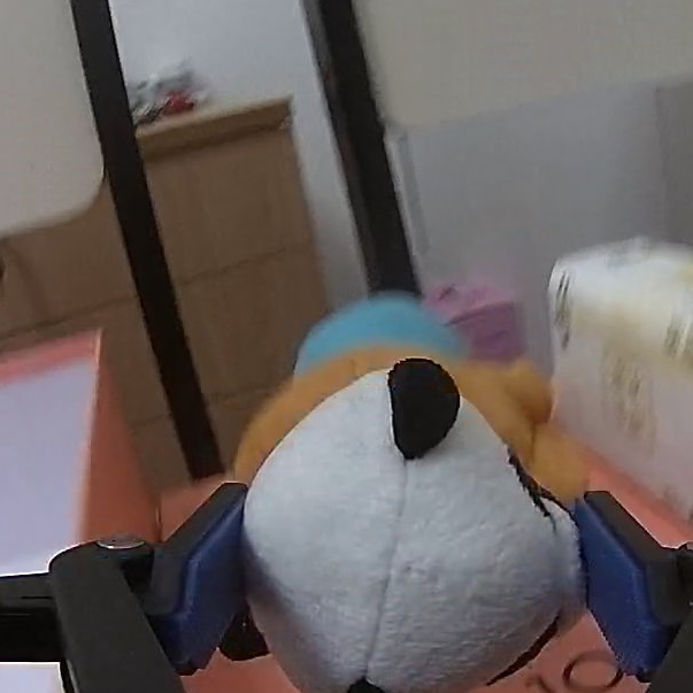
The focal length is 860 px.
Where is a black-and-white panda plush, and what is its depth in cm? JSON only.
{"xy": [412, 569], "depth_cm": 11.5}
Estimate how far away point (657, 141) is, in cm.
78.6
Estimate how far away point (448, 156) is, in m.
1.277
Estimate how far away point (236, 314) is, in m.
0.932
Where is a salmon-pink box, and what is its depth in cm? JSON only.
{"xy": [4, 460], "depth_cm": 41.1}
